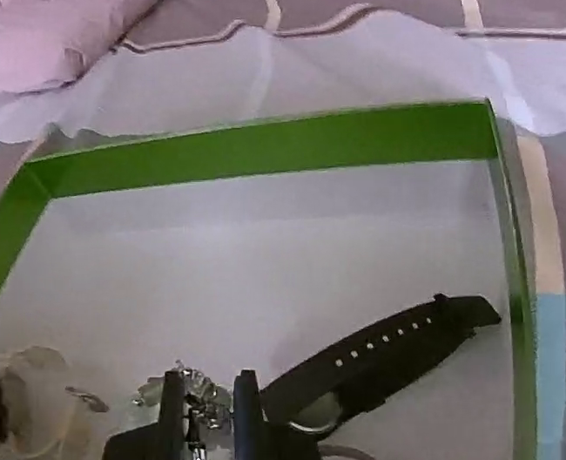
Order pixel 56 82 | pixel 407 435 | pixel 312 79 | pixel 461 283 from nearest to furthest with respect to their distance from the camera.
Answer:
pixel 407 435 → pixel 461 283 → pixel 312 79 → pixel 56 82

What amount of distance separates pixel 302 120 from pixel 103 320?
0.160 meters

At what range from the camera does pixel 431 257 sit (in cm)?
26.7

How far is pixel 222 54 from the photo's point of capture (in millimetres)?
478

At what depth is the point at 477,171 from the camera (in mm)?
257

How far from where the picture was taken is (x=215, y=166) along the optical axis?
286 millimetres

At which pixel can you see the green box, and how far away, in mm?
(265, 148), 272 mm

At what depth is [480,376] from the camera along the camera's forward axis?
217mm

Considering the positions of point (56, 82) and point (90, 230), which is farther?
point (56, 82)

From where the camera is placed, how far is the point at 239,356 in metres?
0.258

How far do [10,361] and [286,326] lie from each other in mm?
146

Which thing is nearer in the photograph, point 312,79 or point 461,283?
point 461,283

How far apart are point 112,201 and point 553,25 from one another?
36.9 centimetres

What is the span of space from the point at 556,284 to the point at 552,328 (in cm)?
2.4

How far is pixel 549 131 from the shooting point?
0.297 m

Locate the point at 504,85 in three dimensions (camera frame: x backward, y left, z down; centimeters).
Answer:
(-32.6, -14.8, -9.5)

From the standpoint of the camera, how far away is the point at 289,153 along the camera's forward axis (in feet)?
0.892

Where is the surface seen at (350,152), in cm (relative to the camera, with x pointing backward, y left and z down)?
(-26.5, -3.4, -3.8)
